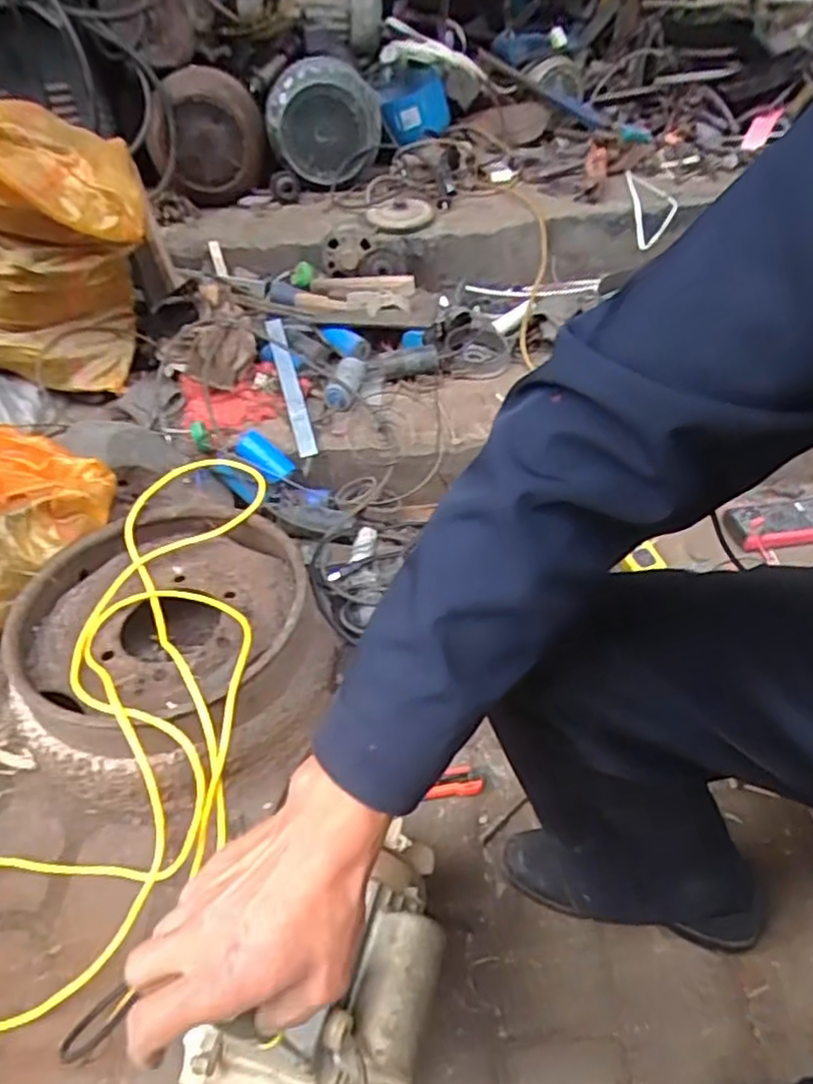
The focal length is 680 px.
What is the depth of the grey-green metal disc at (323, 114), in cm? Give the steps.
Edge pixels: (322, 55), (322, 188)
Real span ≈ 29.9 cm
Span in the image = 188 − 55 = 133 px
Depth = focal length × real span / span in the image = 680 × 29.9 / 133 = 152.9 cm
